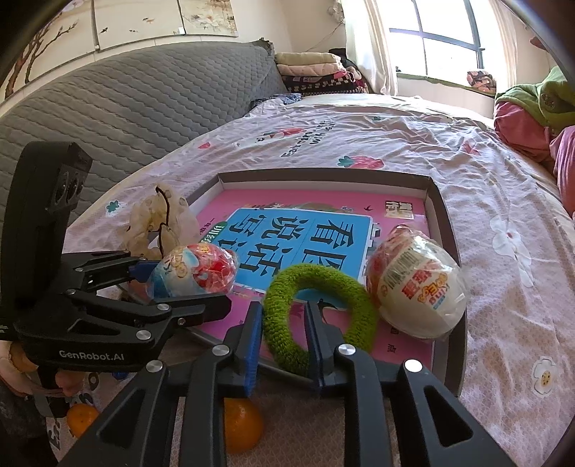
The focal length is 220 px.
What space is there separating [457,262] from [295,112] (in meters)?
0.768

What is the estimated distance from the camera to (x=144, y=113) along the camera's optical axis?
0.601m

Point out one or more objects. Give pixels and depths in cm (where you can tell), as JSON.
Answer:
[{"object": "fuzzy green hair ring", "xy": [278, 308]}, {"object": "grey headboard", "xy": [144, 97], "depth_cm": 57.5}]

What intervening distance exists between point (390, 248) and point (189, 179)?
15.78 inches

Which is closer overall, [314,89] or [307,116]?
[307,116]

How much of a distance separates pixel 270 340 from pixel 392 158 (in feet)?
1.149

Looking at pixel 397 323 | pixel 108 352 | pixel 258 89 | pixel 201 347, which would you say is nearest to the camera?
pixel 108 352

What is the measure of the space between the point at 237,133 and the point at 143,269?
580 mm

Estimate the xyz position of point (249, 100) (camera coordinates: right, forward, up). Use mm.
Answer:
(-216, 1097, 919)

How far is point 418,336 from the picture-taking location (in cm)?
9.4

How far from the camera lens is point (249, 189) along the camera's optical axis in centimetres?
31.3

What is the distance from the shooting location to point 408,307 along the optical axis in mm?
93

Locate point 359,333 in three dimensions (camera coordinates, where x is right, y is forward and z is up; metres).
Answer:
(0.039, 0.107, -0.043)

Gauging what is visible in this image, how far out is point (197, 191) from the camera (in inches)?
11.56

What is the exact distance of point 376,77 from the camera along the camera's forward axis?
1615mm

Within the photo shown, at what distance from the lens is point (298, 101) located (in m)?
1.171

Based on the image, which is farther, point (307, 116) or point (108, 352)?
point (307, 116)

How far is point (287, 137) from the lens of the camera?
1.558 feet
